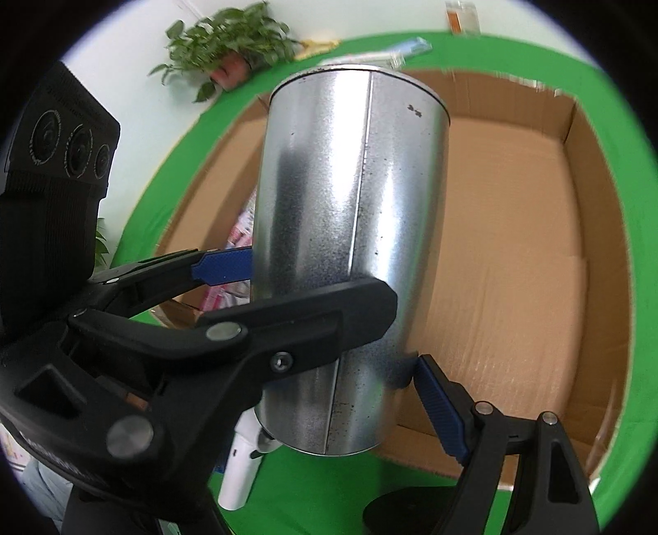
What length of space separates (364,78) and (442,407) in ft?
0.389

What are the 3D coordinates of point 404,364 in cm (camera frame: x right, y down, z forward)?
(2.9, 3.2, 9.4)

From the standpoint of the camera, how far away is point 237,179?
0.802 ft

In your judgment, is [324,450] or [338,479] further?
[338,479]

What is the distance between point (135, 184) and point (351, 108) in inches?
33.42

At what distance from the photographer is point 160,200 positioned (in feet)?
1.586

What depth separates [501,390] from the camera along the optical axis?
133 mm

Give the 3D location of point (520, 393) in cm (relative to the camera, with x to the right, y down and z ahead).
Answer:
(13.2, 7.5, 12.6)

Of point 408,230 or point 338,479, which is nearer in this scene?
point 408,230

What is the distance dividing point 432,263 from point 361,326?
4.1cm

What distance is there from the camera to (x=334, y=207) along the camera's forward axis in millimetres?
77

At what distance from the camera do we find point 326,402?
87 mm

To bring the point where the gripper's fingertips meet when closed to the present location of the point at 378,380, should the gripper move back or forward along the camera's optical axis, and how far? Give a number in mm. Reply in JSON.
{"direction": "back", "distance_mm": 40}

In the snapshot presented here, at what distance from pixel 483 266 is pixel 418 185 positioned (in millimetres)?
126

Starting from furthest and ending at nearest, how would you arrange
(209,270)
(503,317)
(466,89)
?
(466,89), (503,317), (209,270)

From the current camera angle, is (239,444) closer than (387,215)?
No

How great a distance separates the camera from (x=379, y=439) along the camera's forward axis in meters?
0.099

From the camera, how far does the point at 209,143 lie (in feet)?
1.606

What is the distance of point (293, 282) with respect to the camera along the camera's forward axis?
84mm

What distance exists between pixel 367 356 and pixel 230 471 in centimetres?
18.2

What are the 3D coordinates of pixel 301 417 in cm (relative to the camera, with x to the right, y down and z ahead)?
(-1.2, 5.3, 9.0)

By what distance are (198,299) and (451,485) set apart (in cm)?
27.9

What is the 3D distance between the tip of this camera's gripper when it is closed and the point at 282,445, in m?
0.123

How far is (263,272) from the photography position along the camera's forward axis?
0.301 feet

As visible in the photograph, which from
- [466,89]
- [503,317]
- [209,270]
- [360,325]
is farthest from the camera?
[466,89]

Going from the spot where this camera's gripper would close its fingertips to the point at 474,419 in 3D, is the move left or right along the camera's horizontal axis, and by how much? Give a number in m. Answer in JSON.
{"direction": "right", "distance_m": 0.046}

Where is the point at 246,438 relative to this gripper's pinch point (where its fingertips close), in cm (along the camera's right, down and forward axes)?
(-6.6, 8.3, 3.4)
